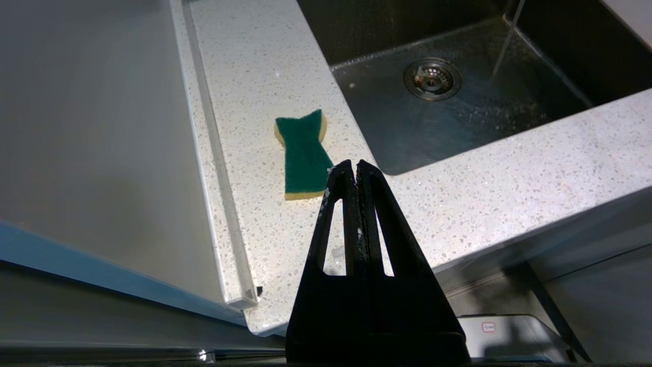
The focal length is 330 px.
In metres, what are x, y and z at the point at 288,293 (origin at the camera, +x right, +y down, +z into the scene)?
(-0.036, 0.096, 0.301)

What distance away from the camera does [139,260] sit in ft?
0.533

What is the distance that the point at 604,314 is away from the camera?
0.794 meters

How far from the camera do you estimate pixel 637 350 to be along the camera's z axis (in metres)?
0.750

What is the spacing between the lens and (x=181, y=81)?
0.352 metres

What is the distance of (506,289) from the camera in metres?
1.046

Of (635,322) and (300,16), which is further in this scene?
(635,322)

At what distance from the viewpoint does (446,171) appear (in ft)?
1.145

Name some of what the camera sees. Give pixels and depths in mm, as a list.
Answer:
- green sponge (303, 152): 346 mm

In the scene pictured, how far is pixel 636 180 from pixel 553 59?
1.509 ft

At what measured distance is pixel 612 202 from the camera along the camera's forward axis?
0.336m

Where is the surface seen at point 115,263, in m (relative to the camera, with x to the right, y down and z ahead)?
(-0.093, 0.034, 0.145)

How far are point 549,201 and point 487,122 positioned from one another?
34.7 cm

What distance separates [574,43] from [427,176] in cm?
53.8

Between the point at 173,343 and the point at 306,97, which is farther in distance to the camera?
the point at 306,97

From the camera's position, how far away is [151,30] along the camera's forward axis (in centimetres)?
31.7

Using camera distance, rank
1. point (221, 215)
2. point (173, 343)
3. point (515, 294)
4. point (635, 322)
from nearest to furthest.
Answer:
point (173, 343), point (221, 215), point (635, 322), point (515, 294)

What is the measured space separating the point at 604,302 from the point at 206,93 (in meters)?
0.973
